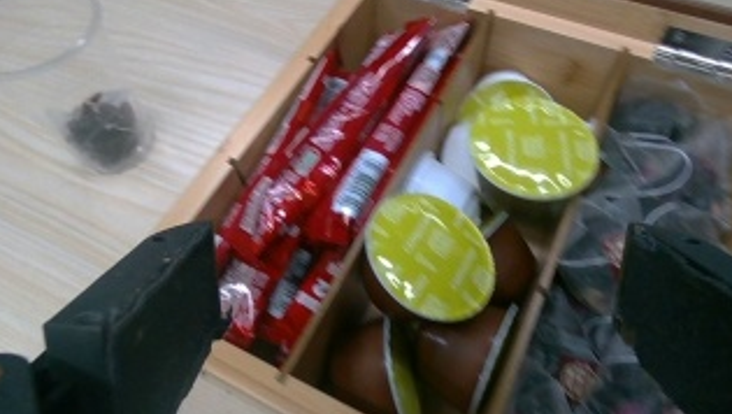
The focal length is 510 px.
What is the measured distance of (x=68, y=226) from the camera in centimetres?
29.9

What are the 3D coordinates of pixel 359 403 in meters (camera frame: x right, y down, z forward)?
(-0.003, 0.076, 0.195)

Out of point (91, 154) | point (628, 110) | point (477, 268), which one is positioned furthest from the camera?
point (91, 154)

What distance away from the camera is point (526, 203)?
20.4cm

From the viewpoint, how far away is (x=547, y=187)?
0.199m

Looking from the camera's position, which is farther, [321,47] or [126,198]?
[126,198]

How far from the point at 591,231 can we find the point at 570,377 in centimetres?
6.1

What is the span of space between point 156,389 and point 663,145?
0.239 meters

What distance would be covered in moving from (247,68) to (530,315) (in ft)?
0.874

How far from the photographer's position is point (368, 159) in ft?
0.722

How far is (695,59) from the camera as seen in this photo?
9.59 inches

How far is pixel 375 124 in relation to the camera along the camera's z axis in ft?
0.765

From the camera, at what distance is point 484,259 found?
0.198 metres

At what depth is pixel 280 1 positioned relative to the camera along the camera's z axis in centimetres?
39.6

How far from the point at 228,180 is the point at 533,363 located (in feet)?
0.484

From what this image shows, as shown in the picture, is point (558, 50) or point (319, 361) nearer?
point (319, 361)

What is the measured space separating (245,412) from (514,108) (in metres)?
0.187

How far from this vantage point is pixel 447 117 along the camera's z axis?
25.3 centimetres

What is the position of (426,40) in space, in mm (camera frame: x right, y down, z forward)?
(30, -83, 254)

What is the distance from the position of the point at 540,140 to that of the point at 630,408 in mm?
109

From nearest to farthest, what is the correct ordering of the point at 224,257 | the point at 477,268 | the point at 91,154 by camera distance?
the point at 477,268 → the point at 224,257 → the point at 91,154

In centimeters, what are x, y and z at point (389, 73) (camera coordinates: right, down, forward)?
(1.1, -6.2, 23.7)

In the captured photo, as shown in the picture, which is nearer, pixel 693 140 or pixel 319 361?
pixel 319 361
